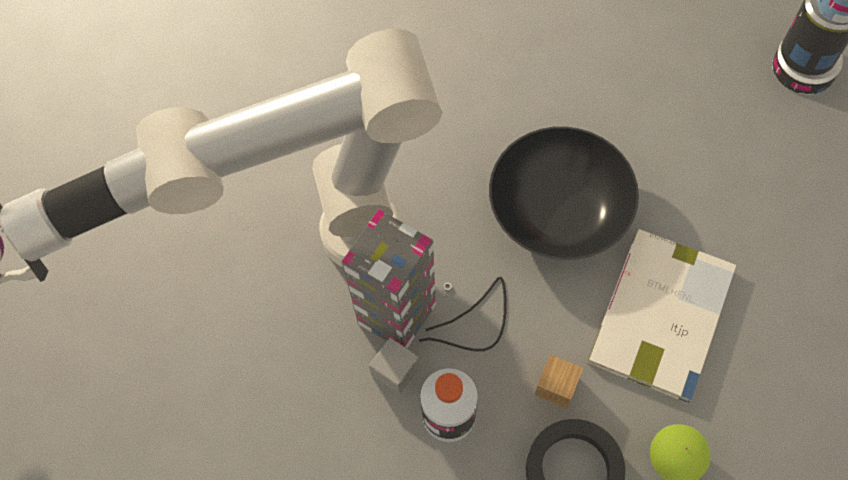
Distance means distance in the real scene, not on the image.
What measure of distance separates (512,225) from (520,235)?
0.055 ft

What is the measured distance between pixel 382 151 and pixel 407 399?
32.2 cm

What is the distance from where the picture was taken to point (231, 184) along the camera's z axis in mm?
1312

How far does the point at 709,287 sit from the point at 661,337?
91 millimetres

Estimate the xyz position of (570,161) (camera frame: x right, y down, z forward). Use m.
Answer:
(0.190, -0.102, 1.293)

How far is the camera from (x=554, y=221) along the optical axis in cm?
127.4

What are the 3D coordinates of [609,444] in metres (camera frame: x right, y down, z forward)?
(0.212, 0.233, 1.138)

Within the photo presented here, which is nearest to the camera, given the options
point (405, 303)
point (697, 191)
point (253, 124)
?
point (253, 124)

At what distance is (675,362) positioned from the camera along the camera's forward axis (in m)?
1.184

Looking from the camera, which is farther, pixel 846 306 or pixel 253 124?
pixel 846 306

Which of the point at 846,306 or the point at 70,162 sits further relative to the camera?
the point at 70,162

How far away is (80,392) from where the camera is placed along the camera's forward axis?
3.946ft

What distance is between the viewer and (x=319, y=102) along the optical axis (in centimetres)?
97.2

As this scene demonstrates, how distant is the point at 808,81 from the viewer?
4.316 feet

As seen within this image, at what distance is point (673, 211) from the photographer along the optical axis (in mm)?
1280

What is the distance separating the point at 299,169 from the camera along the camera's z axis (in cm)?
131.8

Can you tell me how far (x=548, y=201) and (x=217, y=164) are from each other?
18.28 inches

